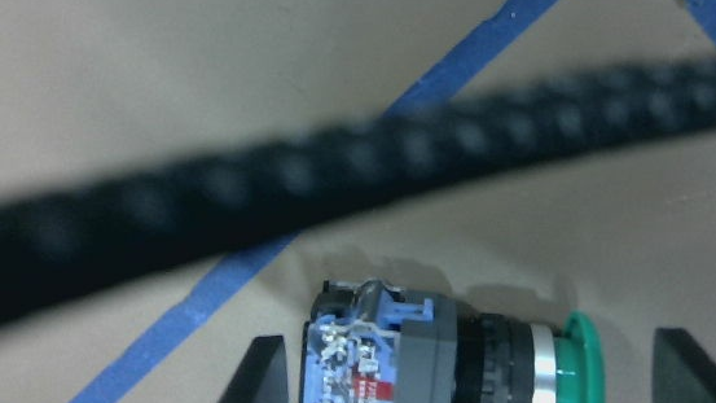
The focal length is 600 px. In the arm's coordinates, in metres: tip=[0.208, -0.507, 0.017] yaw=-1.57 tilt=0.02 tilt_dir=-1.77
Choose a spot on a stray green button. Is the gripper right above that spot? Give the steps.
Stray green button: pixel (440, 388)
Spot straight below the gripper: (463, 342)
Offset right in the image ≈ -0.007 m
Offset up in the image ≈ -0.008 m
Image right, in the arm's axes = (cos(yaw), sin(yaw)) = (cos(-1.57), sin(-1.57)) = (0.001, -1.000)
Image up, in the arm's axes = (-sin(yaw), cos(yaw)) = (1.000, 0.001)
Move = offset right × image right + offset up × image up = -0.007 × (0.001, -1.000) + (-0.008) × (1.000, 0.001) = (-0.008, 0.007) m
Goal = tip + move = (0.208, -0.507) + (-0.008, 0.007) = (0.200, -0.500) m
Length of the move = √((-0.008)² + 0.007²) = 0.011 m
Lined up (within 0.02 m)? 0.011 < 0.02, so yes
